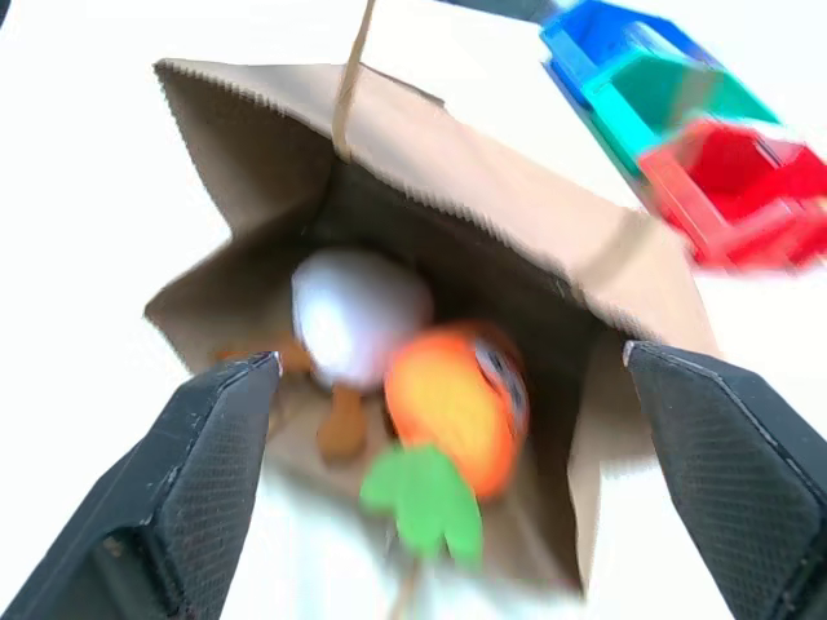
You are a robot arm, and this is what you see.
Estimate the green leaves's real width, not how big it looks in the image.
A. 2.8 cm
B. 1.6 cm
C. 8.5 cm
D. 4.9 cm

A

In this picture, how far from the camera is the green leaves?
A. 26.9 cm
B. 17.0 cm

B

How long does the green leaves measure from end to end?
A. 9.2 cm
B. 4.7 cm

B

